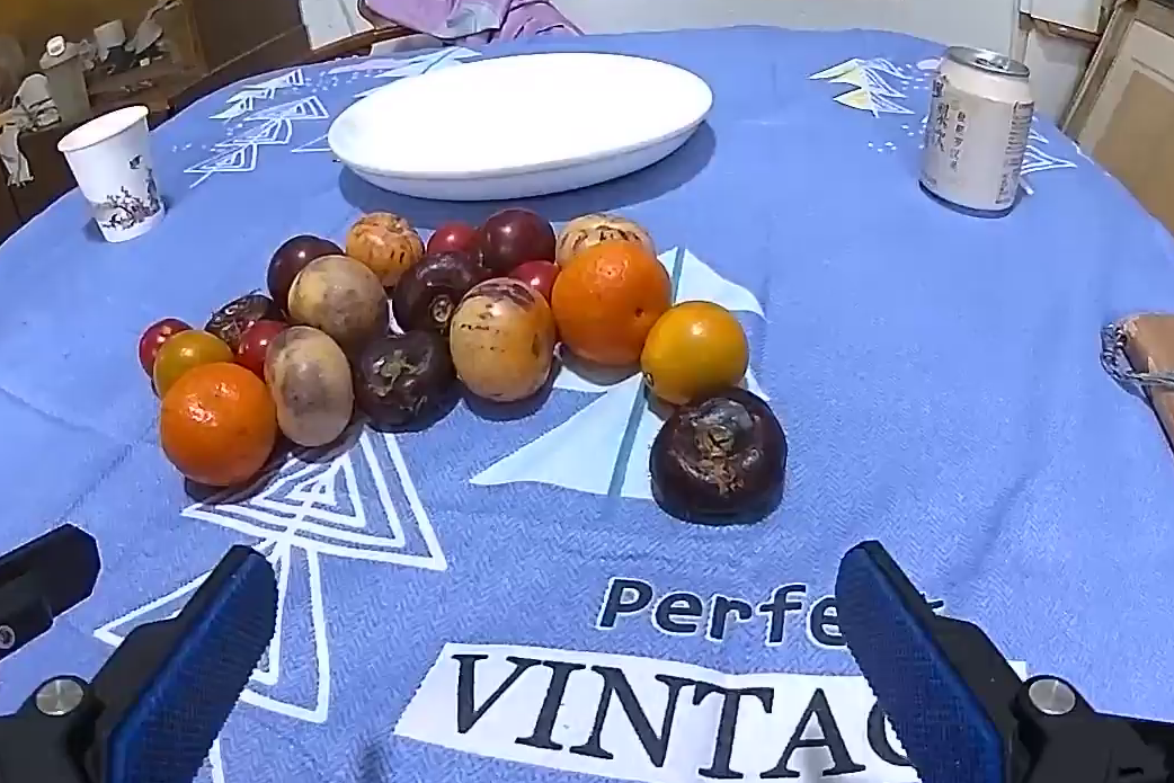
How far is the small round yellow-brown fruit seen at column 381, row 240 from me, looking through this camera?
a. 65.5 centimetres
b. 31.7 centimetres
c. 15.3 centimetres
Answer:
b
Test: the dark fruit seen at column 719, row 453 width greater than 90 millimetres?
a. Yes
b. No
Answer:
b
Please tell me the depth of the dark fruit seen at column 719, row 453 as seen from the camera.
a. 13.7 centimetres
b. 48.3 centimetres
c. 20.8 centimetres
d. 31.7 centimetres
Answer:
c
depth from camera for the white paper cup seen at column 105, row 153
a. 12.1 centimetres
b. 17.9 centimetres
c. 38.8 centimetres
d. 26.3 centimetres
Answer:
c
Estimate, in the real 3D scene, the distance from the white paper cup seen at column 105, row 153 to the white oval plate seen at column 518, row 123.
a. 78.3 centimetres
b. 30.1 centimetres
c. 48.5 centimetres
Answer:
b
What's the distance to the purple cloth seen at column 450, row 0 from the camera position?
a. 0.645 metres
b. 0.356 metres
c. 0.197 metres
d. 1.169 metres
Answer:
d
